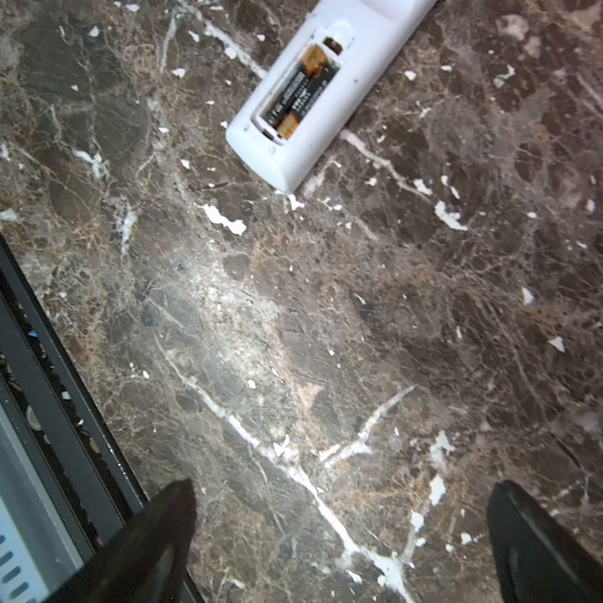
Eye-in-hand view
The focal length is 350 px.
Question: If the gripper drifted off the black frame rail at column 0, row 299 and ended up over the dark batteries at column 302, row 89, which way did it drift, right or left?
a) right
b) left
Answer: a

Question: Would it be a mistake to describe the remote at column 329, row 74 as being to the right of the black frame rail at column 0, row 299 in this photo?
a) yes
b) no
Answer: b

